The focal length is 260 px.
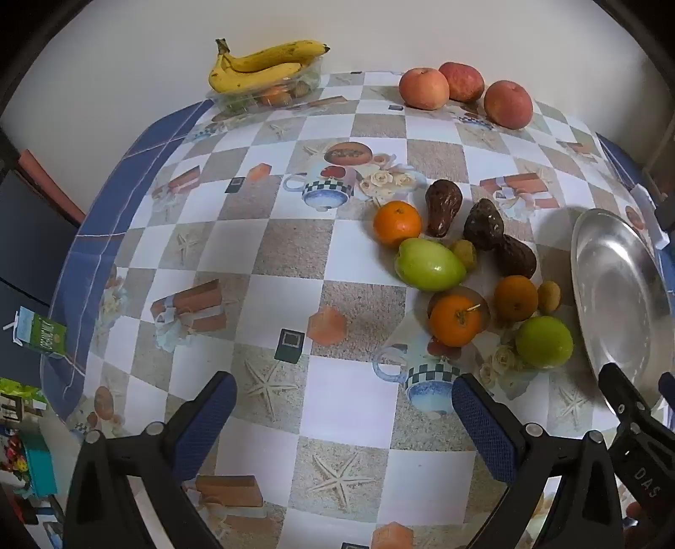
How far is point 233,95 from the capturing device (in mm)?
293

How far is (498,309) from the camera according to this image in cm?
17.2

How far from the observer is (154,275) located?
23.5 cm

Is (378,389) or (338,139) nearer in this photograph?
(378,389)

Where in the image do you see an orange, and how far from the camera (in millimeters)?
(456,319), 156 millimeters

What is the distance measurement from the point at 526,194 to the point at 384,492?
0.31 m

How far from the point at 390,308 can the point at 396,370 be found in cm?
4.7

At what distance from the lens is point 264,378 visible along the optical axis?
0.605 ft

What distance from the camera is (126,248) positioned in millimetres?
261

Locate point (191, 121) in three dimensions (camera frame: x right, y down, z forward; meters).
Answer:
(-0.302, -0.352, 0.367)

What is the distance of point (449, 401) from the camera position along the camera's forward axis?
0.16 meters

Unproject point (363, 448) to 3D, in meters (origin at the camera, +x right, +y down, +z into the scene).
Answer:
(0.015, 0.106, 0.159)

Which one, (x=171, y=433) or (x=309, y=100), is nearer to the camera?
(x=171, y=433)

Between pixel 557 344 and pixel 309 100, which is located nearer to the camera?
pixel 557 344

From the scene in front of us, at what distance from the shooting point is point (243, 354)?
0.19 meters

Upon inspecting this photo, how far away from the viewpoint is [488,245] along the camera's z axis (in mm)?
178

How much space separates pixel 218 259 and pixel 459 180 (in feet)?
0.83

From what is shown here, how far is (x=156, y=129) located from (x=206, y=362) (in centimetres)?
61.1
